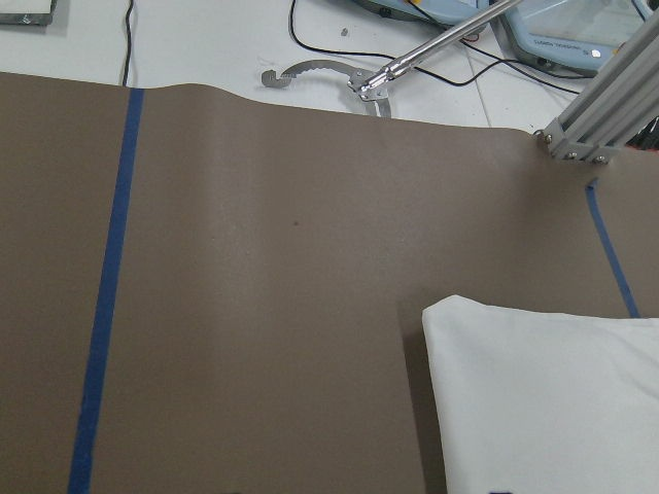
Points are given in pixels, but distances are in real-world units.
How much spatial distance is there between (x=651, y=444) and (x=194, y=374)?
316mm

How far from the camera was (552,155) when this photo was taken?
45.0 centimetres

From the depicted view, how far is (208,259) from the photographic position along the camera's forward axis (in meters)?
0.320

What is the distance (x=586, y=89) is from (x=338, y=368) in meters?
0.319

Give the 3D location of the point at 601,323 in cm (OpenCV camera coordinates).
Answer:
(21.2, 5.8, 37.2)

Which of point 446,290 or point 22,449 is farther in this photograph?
point 446,290

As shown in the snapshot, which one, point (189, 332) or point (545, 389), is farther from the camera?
point (545, 389)

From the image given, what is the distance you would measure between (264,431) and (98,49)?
1.512 ft

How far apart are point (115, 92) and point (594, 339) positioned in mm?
412

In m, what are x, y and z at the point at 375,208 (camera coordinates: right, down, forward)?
(0.036, -0.033, 0.376)

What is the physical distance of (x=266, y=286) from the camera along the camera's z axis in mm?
321

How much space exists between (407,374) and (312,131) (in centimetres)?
20.9

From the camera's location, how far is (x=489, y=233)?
1.288 feet

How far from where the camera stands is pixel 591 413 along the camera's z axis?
0.334 meters

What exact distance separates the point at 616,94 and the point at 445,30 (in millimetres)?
365

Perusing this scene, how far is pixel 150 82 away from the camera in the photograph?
519 millimetres

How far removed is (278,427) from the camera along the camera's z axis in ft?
0.916

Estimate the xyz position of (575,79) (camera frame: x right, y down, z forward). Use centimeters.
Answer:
(36.5, -25.4, 71.2)

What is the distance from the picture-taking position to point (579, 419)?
329mm

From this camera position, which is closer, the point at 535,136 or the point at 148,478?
the point at 148,478

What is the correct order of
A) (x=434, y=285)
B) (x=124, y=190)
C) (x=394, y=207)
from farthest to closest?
(x=394, y=207)
(x=434, y=285)
(x=124, y=190)

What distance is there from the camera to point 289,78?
558mm

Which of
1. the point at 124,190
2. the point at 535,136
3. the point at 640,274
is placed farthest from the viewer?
the point at 535,136
